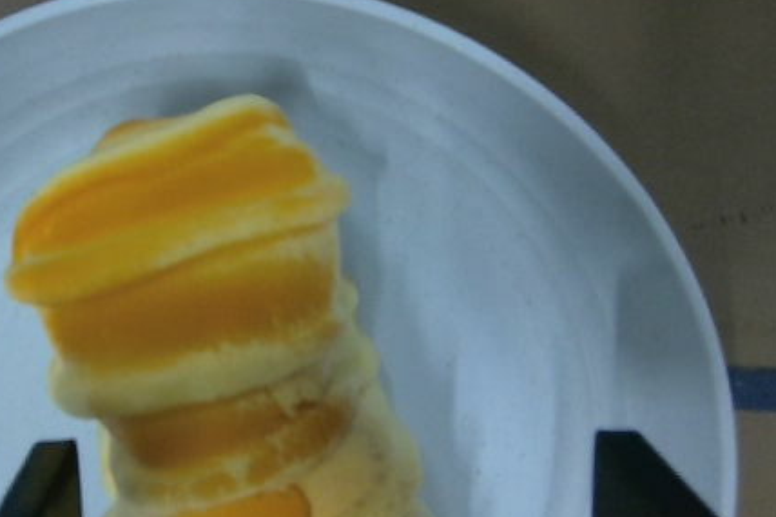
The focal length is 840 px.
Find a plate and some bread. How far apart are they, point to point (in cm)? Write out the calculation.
Plate: at (537, 240), depth ~ 17.7 cm
Bread: at (211, 312), depth ~ 14.1 cm
Gap in the image plane ~ 6.6 cm
Depth gap = 17.7 - 14.1 = 3.6 cm
Total distance = sqrt(gap in the image plane**2 + depth gap**2) = sqrt(6.6**2 + 3.6**2) = 7.5 cm
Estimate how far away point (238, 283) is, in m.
0.143
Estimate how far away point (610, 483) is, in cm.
13.9
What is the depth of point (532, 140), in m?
0.166
